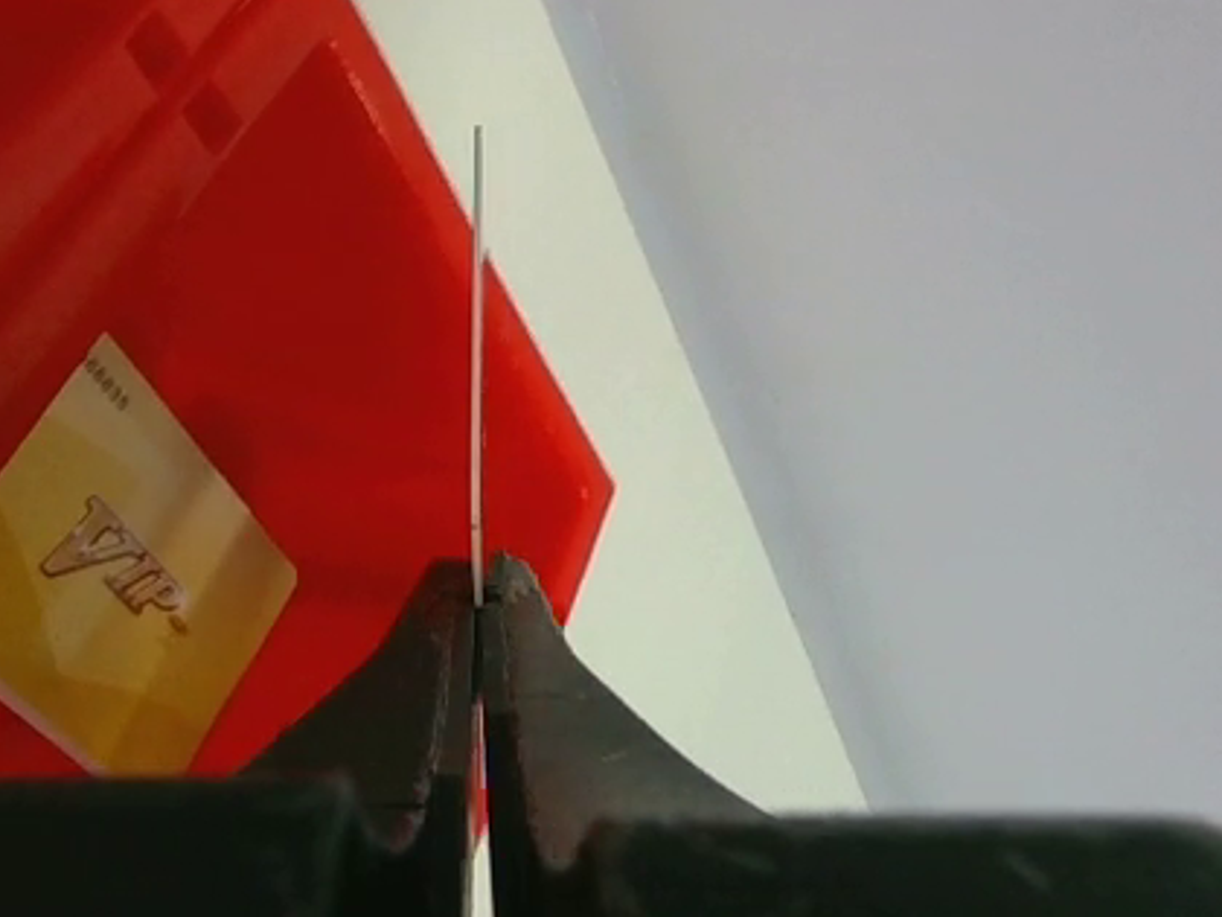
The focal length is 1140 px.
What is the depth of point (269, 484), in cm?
22.7
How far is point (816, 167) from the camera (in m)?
0.400
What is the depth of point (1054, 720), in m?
0.598
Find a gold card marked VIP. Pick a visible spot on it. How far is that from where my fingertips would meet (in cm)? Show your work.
Where the fingertips would meet: at (481, 588), depth ~ 14.9 cm
Gold card marked VIP: at (106, 586), depth ~ 19.6 cm
Ahead = object depth - fingertip depth = 19.6 - 14.9 = 4.7 cm
Right of the fingertips ~ -6.4 cm
Down from the fingertips ~ 0.6 cm
Straight-line distance = sqrt(ahead**2 + right**2 + down**2) = sqrt(4.7**2 + (-6.4)**2 + 0.6**2) = 8.0 cm
